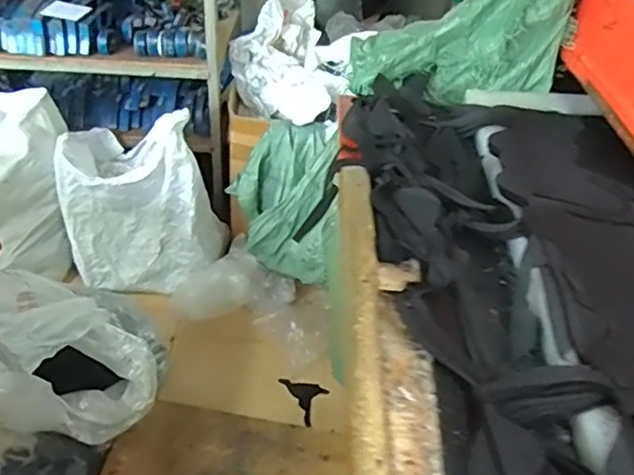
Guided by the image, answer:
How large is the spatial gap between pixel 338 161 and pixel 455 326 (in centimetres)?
36.4

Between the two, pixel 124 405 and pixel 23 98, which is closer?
pixel 124 405

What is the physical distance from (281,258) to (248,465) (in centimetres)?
67.4

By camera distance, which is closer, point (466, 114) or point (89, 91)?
point (466, 114)

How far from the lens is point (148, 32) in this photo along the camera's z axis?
1.958m

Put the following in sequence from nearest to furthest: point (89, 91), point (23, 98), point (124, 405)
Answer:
point (124, 405) → point (23, 98) → point (89, 91)

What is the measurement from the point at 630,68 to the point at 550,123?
0.143m

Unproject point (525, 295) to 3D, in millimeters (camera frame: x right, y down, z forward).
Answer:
(253, 70, 751)

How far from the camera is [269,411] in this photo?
74.31 inches

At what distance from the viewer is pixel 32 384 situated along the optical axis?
4.571 ft

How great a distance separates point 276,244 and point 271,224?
75 mm

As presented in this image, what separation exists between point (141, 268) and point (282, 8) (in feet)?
3.419

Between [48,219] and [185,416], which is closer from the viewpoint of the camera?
[185,416]

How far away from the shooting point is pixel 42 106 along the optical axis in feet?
6.152

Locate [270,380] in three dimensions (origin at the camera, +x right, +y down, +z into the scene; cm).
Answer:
(-14.6, 44.3, 190.7)

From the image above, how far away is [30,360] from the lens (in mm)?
1231

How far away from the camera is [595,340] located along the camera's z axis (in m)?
0.675

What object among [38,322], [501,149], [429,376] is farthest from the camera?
[38,322]

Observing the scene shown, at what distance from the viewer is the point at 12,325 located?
1310 millimetres

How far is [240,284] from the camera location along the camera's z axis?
2.011m

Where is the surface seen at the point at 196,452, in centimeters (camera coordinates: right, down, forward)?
(-30.6, 54.1, 155.3)

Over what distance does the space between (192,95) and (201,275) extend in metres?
0.689

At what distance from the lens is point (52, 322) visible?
1350 mm
